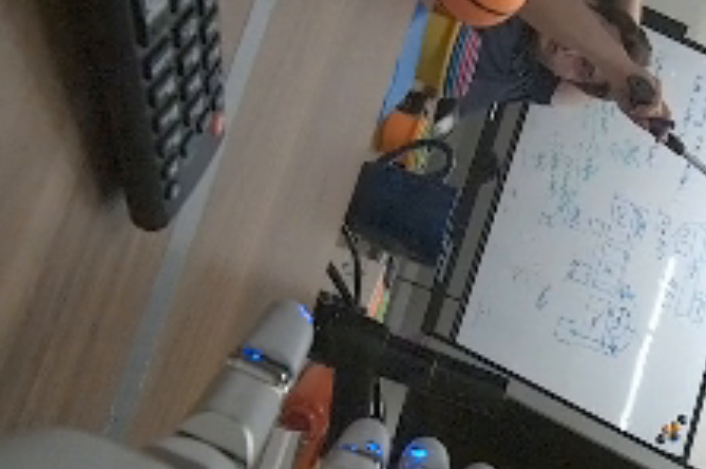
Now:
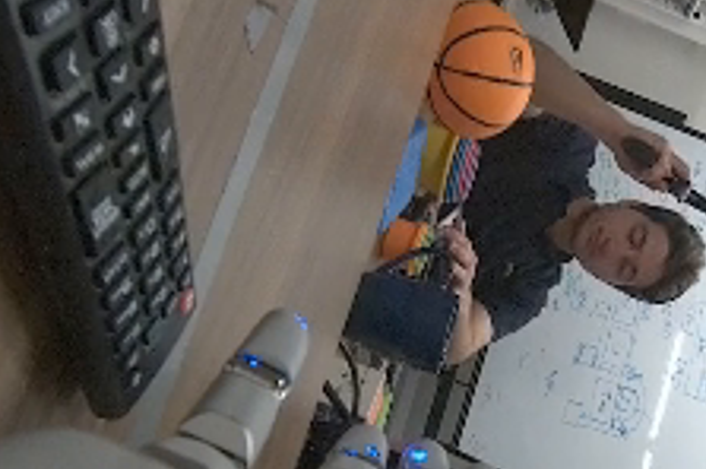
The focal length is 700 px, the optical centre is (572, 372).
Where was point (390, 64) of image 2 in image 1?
out of view
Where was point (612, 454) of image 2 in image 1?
[603, 372]
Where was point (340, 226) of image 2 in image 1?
[348, 91]
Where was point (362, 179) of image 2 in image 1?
[369, 49]
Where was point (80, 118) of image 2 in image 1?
out of view
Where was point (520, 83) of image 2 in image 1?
out of view
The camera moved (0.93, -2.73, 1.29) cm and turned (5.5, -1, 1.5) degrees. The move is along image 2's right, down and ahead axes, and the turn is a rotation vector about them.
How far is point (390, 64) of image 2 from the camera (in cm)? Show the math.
Match in image 1: out of view, so can't triangulate
Depth by eye ≈ 42.9 cm
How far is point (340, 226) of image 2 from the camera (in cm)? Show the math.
Match in image 1: (348, 91)
Lens distortion: small, but non-square pixels can throw off triangulation
Depth by eye ≈ 42.1 cm
